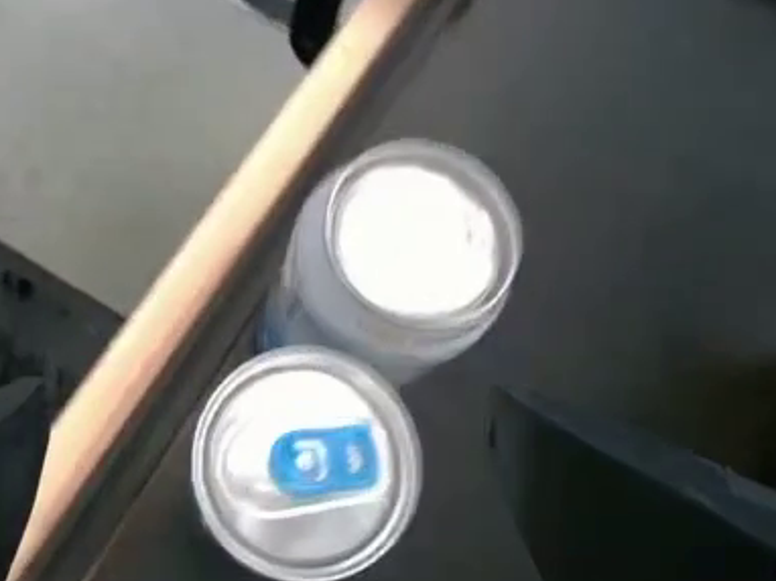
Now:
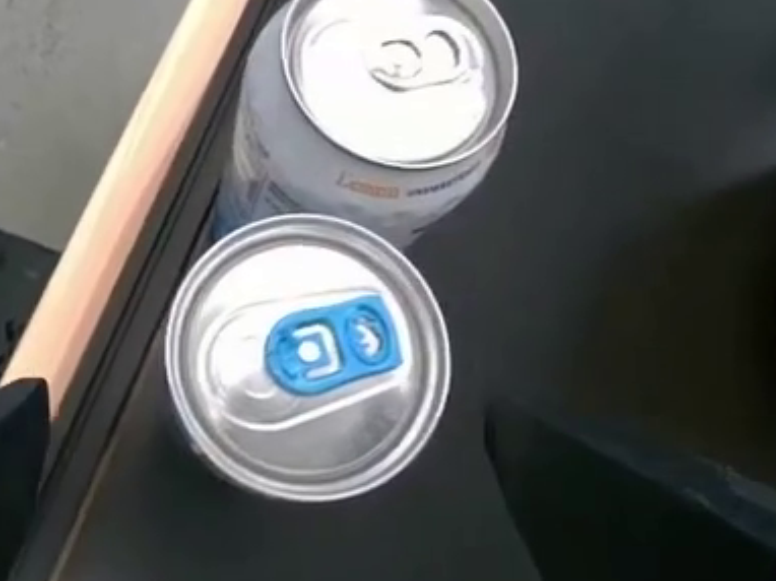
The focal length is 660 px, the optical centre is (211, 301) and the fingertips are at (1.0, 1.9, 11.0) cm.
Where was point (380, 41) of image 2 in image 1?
[413, 209]
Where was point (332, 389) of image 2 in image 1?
[319, 493]
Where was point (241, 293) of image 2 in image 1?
[261, 406]
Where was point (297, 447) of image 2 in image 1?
[285, 535]
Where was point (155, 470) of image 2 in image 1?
[167, 538]
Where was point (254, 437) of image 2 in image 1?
[253, 522]
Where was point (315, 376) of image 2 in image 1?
[307, 482]
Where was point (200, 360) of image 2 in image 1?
[221, 455]
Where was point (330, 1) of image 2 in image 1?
[377, 175]
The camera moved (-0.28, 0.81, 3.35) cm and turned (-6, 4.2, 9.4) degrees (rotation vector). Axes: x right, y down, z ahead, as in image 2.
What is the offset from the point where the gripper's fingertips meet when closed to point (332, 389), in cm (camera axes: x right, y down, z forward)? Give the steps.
Same point in image 1: (319, 493)
Lens distortion: small
Without the rotation = (319, 493) rotated by (6, -4.2, -9.4) degrees = (291, 403)
Parallax in x = 291 - 332 = -41 px
Pixels from centre = 291 - 211 = 80 px
Depth = (focal length · move right - pixels from centre · move ahead) / parallax = (660 · (-0.28) - 80 · 3.35) / (-41) = (-184.8 - 268) / (-41) = -452.8 / (-41) = 11.0 cm
Right of the camera = (x - centre x) · depth / focal length = (332 - 211) · 11.0 / 660 = 2.0 cm
Down from the camera = (y - centre y) · depth / focal length = (389 - 301) · 11.0 / 660 = 1.5 cm
Offset = (right, down, depth) - fingertips = (2.0, 1.5, 11.0) - (1.0, 1.9, 11.0) = (1.0, -0.4, 0.0) cm
Between the fingers? yes
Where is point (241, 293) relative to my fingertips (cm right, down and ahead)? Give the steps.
Same point in image 1: (261, 406)
Lens distortion: small
Without the rotation = (261, 406) rotated by (6, -4.2, -9.4) degrees = (223, 331)
Parallax in y = 331 - 293 = 38 px
Pixels from centre = 331 - 301 = 30 px
Depth = (focal length · move down - pixels from centre · move ahead) / parallax = (660 · 0.81 - 30 · 3.35) / 38 = (534.6 - 100.5) / 38 = 434.1 / 38 = 11.4 cm
Right of the camera = (x - centre x) · depth / focal length = (241 - 211) · 11.4 / 660 = 0.5 cm
Down from the camera = (y - centre y) · depth / focal length = (293 - 301) · 11.4 / 660 = -0.1 cm
Offset = (right, down, depth) - fingertips = (0.5, -0.1, 11.4) - (1.0, 1.9, 11.0) = (-0.5, -2.0, 0.4) cm
Between the fingers? maybe
